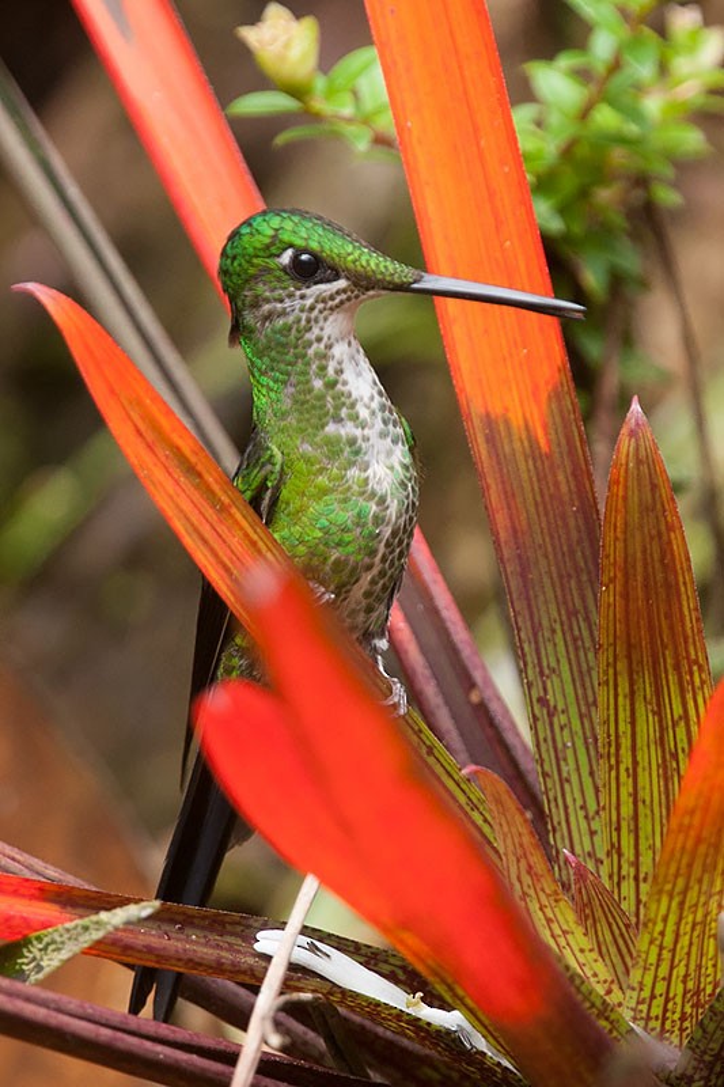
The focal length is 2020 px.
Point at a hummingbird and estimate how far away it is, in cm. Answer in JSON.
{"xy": [310, 476], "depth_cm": 31.9}
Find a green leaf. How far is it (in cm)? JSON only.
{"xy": [644, 662], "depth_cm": 29.7}
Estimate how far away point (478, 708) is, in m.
0.355
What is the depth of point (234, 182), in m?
0.365
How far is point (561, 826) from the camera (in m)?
0.317
